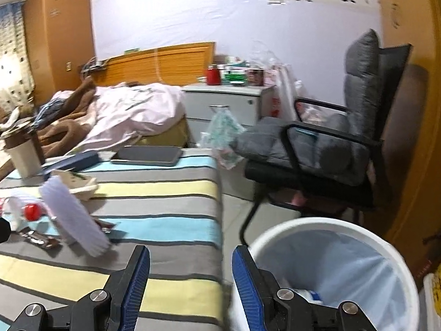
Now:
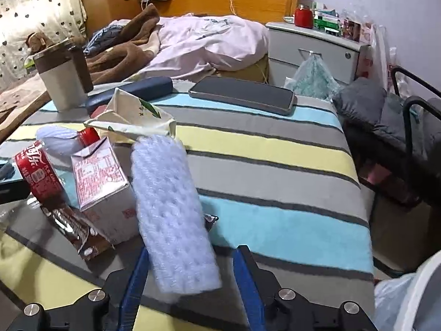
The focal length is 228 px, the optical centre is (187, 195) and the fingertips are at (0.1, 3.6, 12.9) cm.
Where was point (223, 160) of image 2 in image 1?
[124, 200]
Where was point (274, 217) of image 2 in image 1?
[148, 222]
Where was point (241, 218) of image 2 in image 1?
[130, 225]
